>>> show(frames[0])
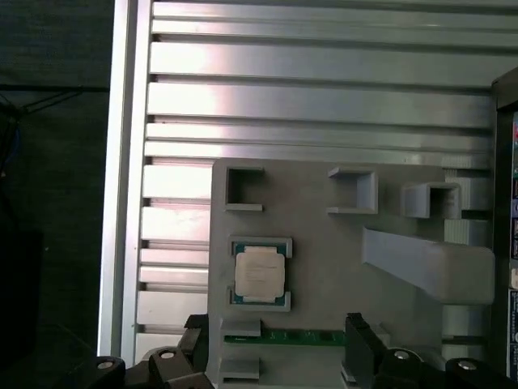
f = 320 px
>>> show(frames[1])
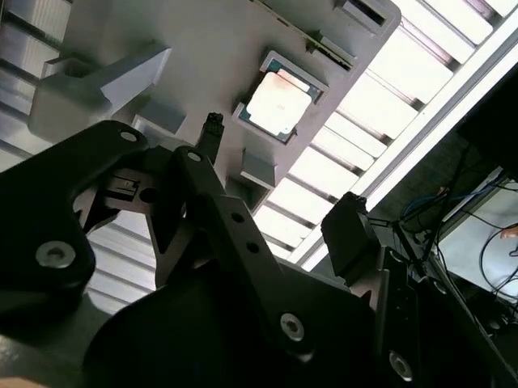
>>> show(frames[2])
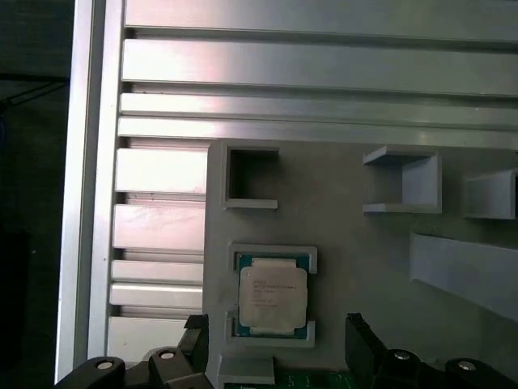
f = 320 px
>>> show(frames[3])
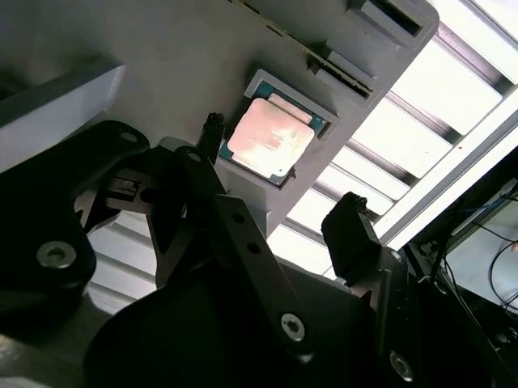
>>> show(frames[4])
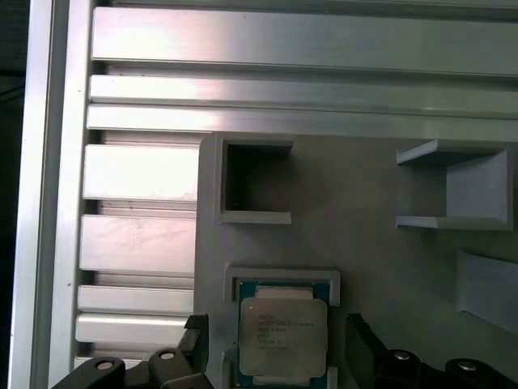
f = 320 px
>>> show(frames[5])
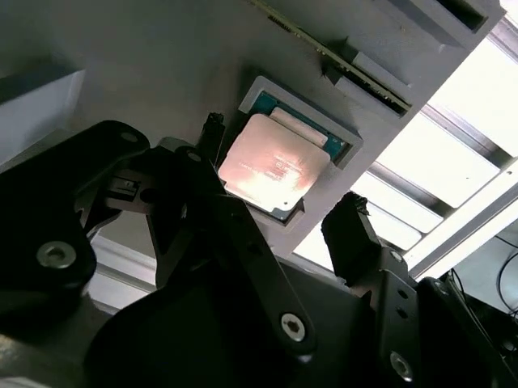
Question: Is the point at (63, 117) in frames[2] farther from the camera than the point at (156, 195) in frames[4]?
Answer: yes

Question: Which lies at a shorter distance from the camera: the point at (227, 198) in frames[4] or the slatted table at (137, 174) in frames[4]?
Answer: point at (227, 198) in frames[4]

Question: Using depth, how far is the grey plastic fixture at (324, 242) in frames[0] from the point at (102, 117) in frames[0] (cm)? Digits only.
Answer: 112.8

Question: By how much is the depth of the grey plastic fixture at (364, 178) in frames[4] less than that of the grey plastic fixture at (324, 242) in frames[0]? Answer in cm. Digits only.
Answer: 12.3

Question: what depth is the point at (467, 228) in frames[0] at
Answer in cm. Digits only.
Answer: 30.4

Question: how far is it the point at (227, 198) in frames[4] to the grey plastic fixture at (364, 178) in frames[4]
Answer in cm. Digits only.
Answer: 8.0

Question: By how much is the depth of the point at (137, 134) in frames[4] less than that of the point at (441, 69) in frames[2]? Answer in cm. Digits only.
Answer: 4.5

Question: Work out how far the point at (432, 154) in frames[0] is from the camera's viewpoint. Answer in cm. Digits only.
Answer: 30.6

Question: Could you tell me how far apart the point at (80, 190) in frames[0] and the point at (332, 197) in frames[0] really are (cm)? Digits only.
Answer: 112.0

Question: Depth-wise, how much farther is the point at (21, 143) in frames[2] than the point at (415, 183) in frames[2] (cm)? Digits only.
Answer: 88.4

